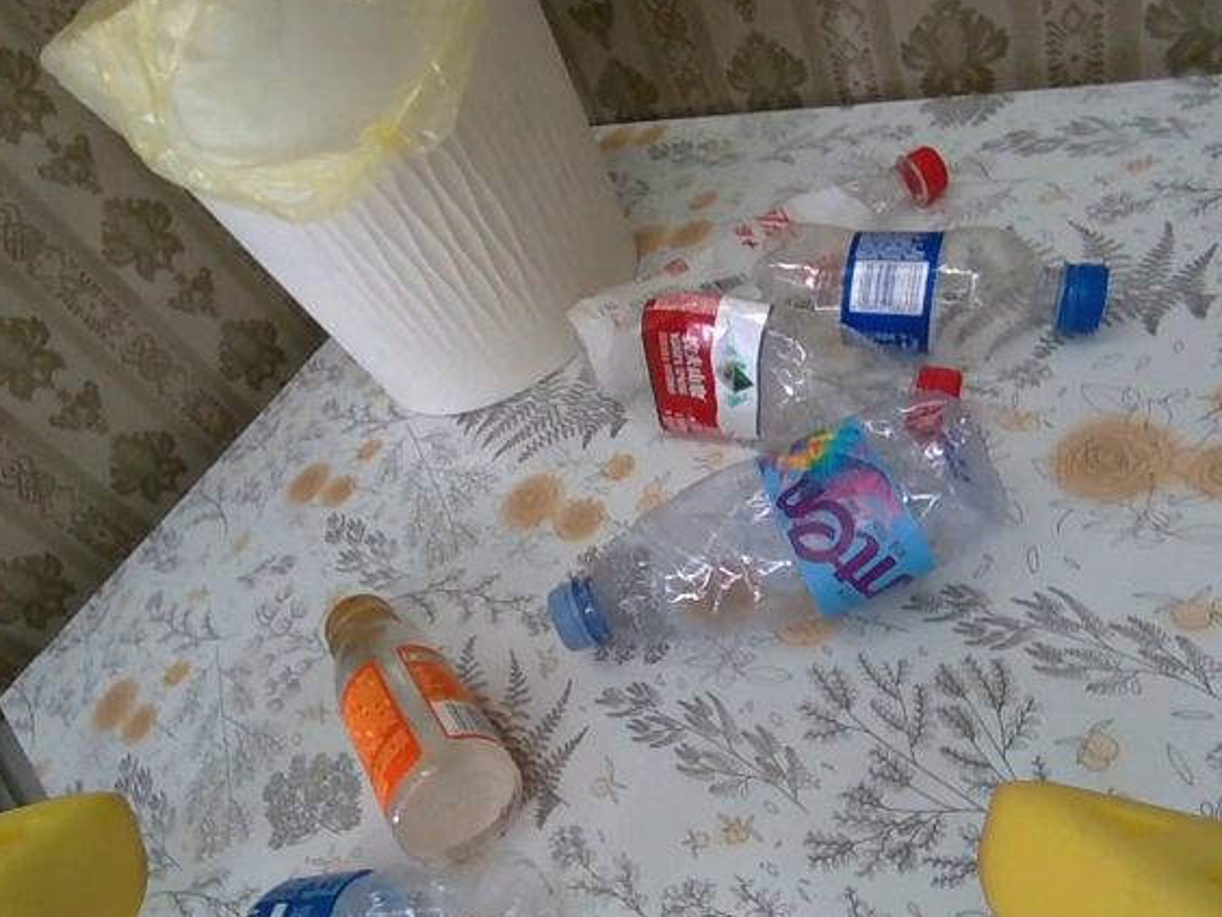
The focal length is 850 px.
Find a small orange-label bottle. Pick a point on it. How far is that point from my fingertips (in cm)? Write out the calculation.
Where the fingertips would meet: at (563, 831), depth ≈ 9.3 cm
Small orange-label bottle: at (443, 770), depth ≈ 34.2 cm
Forward = object depth − fingertip depth = 34.2 − 9.3 = 24.9 cm
Right of the fingertips ≈ -4.5 cm
Down from the fingertips ≈ 7.0 cm
Total distance = √(forward² + right² + down²) = √(24.9² + (-4.5)² + 7.0²) = 26.3 cm
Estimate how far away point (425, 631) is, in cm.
48.0
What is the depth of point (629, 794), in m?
0.360
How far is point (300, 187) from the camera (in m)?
0.419
